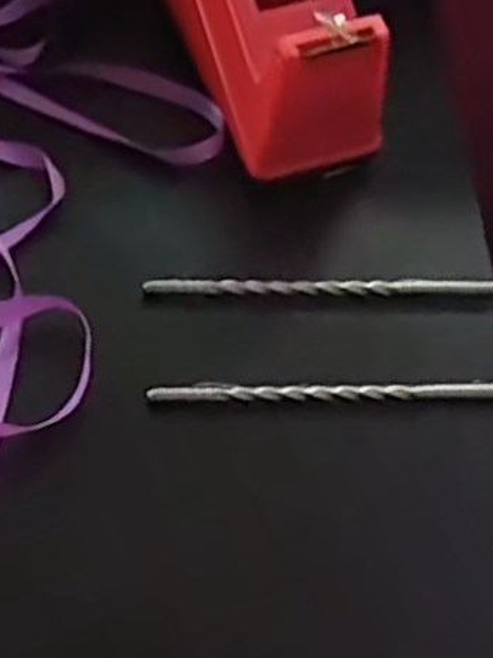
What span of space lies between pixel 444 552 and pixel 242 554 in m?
0.076

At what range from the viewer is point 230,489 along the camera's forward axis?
0.362m

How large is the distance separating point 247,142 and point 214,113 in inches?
1.19

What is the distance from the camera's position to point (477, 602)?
0.336 metres

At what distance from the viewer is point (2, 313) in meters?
0.360

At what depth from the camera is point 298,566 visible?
0.355 metres

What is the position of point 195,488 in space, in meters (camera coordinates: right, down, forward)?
(-0.020, 0.064, 0.363)

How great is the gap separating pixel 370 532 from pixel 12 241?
18.7cm

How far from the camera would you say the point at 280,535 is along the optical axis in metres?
0.358

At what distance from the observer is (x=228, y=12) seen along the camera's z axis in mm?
403

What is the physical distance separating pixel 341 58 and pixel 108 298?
0.130 metres

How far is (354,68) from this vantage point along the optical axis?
381mm

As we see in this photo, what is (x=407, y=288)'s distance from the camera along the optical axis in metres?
0.384

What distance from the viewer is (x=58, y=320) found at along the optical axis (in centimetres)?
37.1

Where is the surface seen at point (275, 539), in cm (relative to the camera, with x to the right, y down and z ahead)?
(1.1, 8.3, 35.8)

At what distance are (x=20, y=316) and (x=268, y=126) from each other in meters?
0.128

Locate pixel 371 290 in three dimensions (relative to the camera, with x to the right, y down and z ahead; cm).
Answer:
(5.0, -1.4, 38.4)
